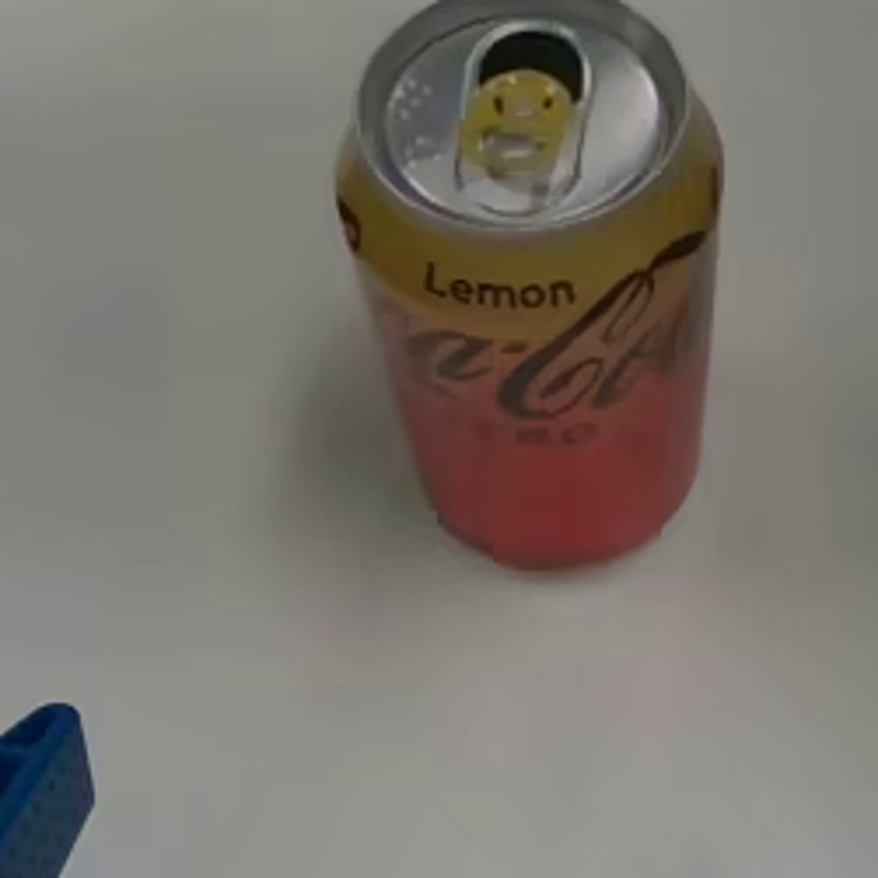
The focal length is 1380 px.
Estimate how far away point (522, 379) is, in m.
0.234
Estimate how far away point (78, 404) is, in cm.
33.9
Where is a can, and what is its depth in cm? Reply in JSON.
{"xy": [533, 229], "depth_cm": 21.1}
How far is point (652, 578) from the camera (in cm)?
31.1
